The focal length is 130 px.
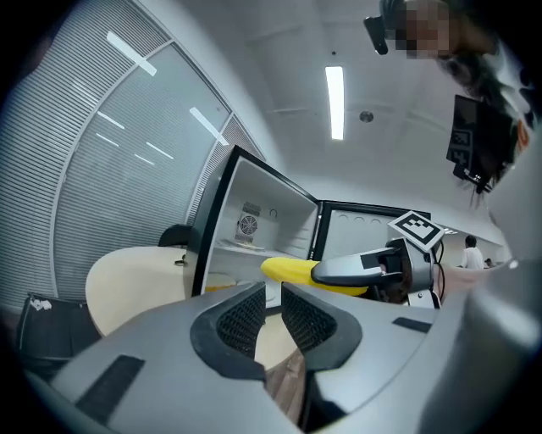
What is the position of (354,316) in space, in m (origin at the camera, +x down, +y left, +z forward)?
(0.050, -0.042, 0.048)

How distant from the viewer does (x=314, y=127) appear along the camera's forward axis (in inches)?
89.10

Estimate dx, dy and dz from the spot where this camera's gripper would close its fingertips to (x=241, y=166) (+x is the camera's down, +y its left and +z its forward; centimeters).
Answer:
(-18.9, 8.9, 21.5)

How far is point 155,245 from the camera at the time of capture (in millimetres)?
879

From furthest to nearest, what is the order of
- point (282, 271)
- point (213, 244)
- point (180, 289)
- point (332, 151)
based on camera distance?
1. point (332, 151)
2. point (180, 289)
3. point (213, 244)
4. point (282, 271)

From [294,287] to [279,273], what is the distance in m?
0.071

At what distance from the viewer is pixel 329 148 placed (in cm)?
271.7

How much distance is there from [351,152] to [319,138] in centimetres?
80.5

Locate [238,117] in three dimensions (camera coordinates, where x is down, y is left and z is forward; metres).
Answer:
(-1.296, 0.438, 1.387)

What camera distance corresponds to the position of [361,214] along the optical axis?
407mm

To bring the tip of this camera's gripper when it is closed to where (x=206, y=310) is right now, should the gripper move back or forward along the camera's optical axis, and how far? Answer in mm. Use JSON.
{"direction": "back", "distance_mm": 52}

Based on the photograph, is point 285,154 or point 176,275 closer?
point 176,275

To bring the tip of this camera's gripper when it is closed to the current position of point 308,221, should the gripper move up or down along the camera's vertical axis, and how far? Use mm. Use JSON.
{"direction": "up", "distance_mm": 34}

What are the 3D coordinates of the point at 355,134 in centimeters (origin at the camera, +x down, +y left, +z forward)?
(-171.9, -172.2, 210.8)

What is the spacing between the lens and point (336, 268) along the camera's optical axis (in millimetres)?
123

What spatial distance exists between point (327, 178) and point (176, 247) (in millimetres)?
2845

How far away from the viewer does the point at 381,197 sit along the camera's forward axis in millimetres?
2081

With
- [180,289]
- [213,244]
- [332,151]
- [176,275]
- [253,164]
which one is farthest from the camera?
[332,151]

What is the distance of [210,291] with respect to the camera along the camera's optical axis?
0.347m

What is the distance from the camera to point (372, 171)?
2.208m

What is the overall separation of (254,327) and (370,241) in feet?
1.484

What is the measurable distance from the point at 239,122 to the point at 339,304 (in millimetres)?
1968

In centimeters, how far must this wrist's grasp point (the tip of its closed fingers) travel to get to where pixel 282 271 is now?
5.6

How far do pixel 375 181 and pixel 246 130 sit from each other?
2.590m

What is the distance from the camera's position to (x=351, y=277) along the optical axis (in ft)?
0.362

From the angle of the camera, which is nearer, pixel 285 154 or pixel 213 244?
pixel 213 244

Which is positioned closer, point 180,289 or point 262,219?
point 180,289
